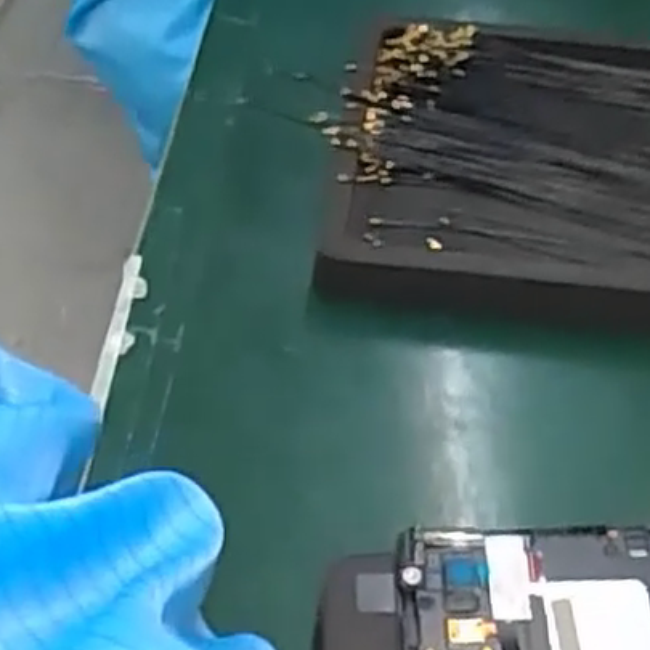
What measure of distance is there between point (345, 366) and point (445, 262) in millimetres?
53

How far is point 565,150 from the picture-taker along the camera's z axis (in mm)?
423

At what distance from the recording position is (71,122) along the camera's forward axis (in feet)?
5.412

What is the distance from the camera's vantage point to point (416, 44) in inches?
18.09

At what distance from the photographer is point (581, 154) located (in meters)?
0.422

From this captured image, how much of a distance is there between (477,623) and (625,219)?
18.2cm

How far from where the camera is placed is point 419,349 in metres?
0.370

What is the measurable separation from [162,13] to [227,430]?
60.5 centimetres

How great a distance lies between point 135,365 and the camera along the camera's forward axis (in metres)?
0.375

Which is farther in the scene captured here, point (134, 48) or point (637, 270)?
point (134, 48)

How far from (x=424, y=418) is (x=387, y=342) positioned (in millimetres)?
32

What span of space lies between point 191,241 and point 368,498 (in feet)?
0.411

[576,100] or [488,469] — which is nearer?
[488,469]

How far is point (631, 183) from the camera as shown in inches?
16.27

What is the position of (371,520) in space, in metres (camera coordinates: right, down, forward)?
(0.015, 0.060, 0.334)

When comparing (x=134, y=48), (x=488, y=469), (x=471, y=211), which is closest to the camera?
(x=488, y=469)

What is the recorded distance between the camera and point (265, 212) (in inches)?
15.88

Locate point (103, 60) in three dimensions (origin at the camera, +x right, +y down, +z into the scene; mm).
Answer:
(-190, -228, 931)

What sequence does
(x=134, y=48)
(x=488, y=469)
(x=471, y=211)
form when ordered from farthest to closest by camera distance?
(x=134, y=48) > (x=471, y=211) > (x=488, y=469)

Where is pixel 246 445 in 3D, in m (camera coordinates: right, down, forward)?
(-0.025, 0.038, 0.347)

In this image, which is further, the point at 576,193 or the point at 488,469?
the point at 576,193

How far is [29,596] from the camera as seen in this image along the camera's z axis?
22.5 cm

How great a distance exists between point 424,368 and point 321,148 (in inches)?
4.09
